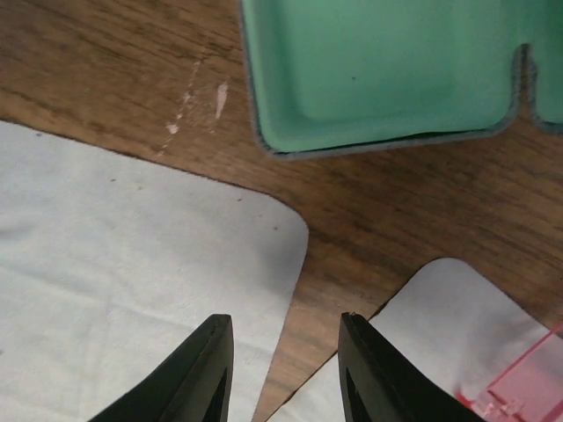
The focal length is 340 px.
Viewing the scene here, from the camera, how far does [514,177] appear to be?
0.10 meters

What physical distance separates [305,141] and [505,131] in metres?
0.06

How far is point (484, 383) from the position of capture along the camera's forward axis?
117mm

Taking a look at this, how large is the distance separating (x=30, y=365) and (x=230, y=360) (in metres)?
0.09

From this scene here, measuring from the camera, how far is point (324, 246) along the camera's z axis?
0.11 metres

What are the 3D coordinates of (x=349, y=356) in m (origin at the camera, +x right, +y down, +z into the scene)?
(0.018, 0.038, 0.088)

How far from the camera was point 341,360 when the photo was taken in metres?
0.10

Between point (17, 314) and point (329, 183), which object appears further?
point (17, 314)

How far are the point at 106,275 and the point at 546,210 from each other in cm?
14.7

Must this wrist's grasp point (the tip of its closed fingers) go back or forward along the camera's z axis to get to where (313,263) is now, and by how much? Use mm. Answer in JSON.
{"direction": "forward", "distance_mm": 20}

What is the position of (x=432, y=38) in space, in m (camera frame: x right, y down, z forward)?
(0.043, -0.048, 0.095)

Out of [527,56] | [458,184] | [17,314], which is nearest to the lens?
[527,56]

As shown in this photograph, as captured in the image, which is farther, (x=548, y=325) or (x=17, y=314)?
(x=17, y=314)

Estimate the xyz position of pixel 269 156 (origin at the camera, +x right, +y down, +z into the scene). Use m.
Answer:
(-0.003, -0.017, 0.109)

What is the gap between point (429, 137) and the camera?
3.44 inches

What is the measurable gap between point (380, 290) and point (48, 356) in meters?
0.13

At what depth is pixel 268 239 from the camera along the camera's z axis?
115 mm

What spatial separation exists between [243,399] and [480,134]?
120 mm

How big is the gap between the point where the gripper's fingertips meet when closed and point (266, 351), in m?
0.03

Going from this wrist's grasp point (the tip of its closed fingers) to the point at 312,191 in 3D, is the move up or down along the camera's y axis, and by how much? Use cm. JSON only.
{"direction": "up", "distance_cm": 4.1}

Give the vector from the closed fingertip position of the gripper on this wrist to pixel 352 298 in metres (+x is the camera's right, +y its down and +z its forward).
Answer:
(0.023, -0.005, 0.021)

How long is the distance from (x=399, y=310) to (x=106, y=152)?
11.2cm

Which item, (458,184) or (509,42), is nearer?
(509,42)

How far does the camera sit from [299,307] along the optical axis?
0.12m

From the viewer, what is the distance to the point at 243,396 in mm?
129

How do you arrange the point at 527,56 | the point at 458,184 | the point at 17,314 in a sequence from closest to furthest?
1. the point at 527,56
2. the point at 458,184
3. the point at 17,314

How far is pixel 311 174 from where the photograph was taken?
0.11 m
